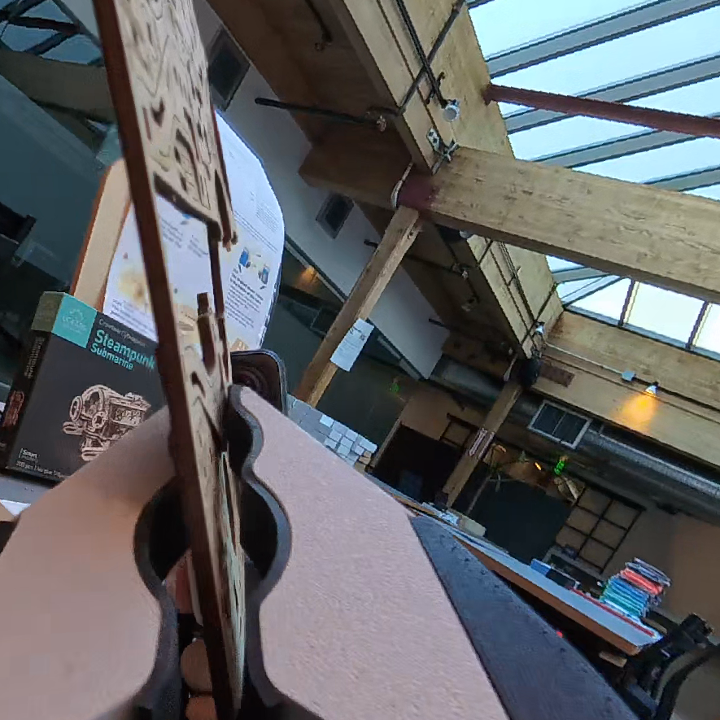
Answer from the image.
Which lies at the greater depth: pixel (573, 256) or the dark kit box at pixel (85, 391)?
pixel (573, 256)

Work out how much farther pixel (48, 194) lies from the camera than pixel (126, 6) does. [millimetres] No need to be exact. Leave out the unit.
4343

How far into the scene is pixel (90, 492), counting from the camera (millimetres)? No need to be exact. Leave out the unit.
93

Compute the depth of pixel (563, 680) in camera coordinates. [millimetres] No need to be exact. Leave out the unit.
74

